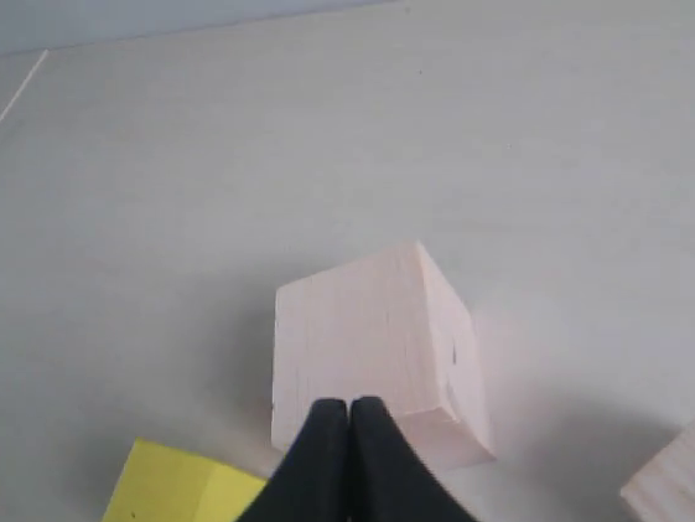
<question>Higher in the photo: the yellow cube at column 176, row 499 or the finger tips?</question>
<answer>the finger tips</answer>
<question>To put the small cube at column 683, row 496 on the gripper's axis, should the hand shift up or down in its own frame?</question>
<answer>down</answer>
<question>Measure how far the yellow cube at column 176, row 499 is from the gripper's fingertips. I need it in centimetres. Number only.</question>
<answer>22.0</answer>
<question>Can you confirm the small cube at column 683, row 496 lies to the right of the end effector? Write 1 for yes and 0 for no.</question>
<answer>1</answer>
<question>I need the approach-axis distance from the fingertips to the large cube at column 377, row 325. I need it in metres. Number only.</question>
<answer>0.147</answer>
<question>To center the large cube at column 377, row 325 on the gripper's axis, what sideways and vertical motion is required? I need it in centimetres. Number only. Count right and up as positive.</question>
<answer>[1.6, -4.3]</answer>
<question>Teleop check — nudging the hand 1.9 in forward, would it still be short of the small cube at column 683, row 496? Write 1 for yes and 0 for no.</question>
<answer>1</answer>
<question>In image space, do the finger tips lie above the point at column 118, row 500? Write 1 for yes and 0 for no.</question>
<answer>1</answer>
